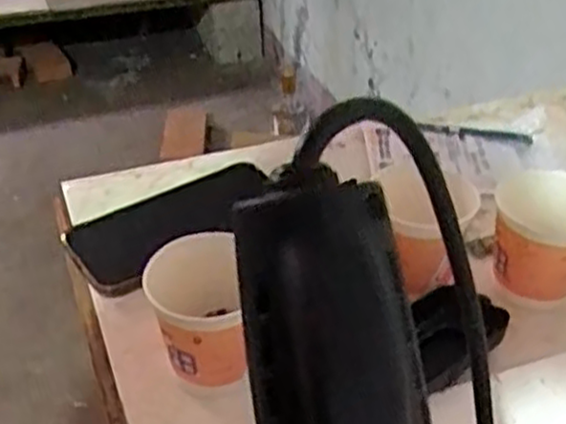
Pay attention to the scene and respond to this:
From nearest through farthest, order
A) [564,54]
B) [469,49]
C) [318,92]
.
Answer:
[564,54]
[469,49]
[318,92]

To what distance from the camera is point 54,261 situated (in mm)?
1560

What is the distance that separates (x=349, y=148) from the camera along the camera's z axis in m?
0.660

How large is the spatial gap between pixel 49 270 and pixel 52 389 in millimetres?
358

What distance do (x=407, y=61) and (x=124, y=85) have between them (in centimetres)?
90.4

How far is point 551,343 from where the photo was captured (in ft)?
1.491

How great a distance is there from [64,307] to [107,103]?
3.015 feet

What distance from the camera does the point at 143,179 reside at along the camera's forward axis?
598 millimetres

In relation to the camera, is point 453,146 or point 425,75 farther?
point 425,75

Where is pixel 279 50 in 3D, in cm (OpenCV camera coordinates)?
(-0.8, -45.5, 213.1)

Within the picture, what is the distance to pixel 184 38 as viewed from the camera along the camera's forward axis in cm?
226.5

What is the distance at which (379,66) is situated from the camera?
5.193 ft

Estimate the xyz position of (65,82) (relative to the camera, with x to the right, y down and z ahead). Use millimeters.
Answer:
(-615, -366, 2178)

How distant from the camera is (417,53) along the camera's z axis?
1465 millimetres

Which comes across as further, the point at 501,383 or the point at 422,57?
the point at 422,57

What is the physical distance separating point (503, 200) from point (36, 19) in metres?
1.836

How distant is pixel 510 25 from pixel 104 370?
0.952 metres

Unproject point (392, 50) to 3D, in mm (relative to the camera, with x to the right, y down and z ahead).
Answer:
(221, -326, 1513)

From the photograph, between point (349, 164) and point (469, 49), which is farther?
point (469, 49)

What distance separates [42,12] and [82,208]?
1.618 metres

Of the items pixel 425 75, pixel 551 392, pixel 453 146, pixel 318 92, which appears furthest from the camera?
pixel 318 92

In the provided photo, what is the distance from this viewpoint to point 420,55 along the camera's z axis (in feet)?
4.783

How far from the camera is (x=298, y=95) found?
1.872 m
